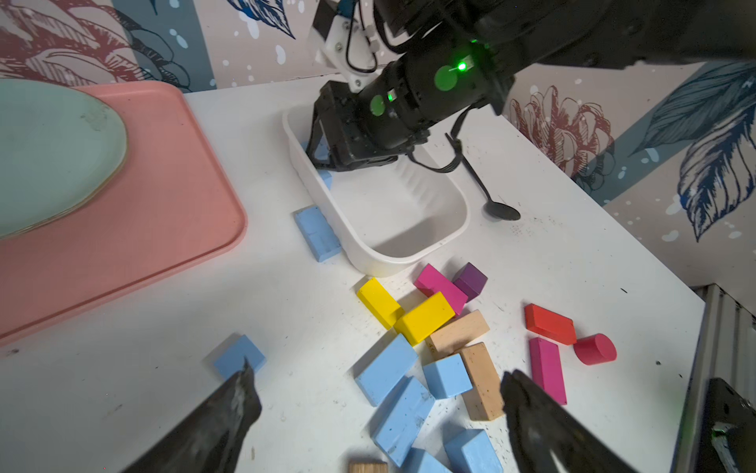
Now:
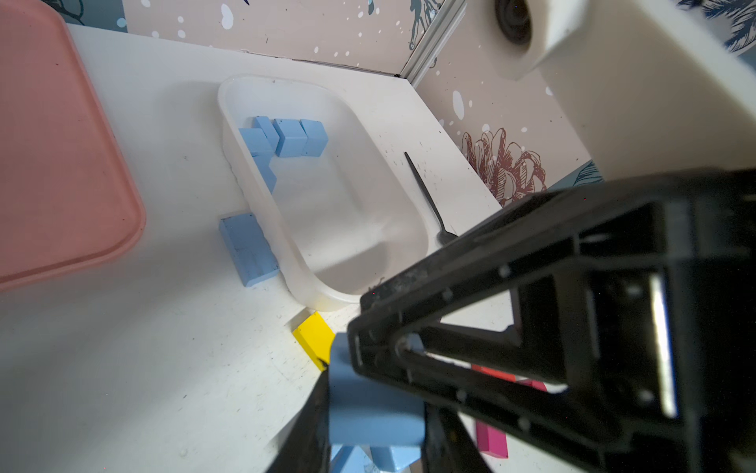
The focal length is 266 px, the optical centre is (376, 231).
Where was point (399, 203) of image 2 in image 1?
[438, 180]
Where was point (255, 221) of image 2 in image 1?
[320, 212]
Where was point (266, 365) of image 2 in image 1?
[339, 318]
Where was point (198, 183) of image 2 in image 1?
[277, 190]
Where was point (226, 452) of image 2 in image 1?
[318, 375]
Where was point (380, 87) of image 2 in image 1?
hidden
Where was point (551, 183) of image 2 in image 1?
[618, 134]
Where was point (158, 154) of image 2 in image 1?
[248, 173]
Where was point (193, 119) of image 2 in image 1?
[267, 142]
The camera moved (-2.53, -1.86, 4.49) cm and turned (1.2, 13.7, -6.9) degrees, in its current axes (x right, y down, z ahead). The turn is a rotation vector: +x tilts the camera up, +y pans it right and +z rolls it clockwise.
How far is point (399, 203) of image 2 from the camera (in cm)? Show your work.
In image 1: (438, 180)
Lens distortion: small
Corrected for the turn = (438, 180) rotated by (-1.2, -13.7, 6.9) degrees = (378, 191)
Disparity in x = 378 - 399 = -21 px
Pixels from centre = 378 - 376 = 2 px
Depth = (focal length * move right - pixels from centre * move ahead) / disparity = (266 * (-2.53) - 2 * 4.49) / (-21) = (-672.98 - 8.98) / (-21) = -681.96 / (-21) = 32.5 cm
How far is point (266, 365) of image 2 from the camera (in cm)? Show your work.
In image 1: (339, 318)
Lens distortion: small, but non-square pixels can throw off triangulation
Depth ~ 21.2 cm
